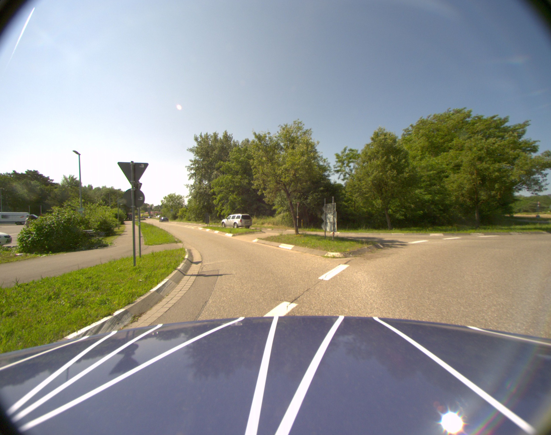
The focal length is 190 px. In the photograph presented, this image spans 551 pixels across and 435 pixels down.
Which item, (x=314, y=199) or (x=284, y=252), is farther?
(x=314, y=199)

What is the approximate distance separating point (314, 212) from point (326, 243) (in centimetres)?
1566

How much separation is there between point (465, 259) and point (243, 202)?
29.5 m

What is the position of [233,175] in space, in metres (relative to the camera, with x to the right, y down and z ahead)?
(-7.45, -7.55, 33.25)

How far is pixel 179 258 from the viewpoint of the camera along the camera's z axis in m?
7.47

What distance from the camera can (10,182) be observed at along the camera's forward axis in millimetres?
57395

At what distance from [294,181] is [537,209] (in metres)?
56.3

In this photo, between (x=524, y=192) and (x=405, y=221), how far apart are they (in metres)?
8.53

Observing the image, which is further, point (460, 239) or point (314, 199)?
point (314, 199)

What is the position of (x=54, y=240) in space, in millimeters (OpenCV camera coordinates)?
(-12148, 1133, 10576)

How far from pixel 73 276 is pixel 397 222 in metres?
24.3

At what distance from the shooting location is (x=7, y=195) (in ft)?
179

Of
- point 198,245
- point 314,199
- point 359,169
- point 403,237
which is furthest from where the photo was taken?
point 314,199

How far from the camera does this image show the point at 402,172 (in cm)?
1526

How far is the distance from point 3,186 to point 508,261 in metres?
95.8

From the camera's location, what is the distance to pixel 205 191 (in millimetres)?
39784

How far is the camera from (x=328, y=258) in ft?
22.9

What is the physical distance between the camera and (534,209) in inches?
1496

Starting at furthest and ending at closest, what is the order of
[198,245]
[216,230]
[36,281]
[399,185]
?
[216,230] > [399,185] > [198,245] > [36,281]

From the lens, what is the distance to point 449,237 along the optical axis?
42.6ft

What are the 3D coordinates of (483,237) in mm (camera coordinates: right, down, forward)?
(13326, 1165, 12430)

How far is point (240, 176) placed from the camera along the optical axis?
36.5m

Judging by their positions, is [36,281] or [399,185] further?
[399,185]
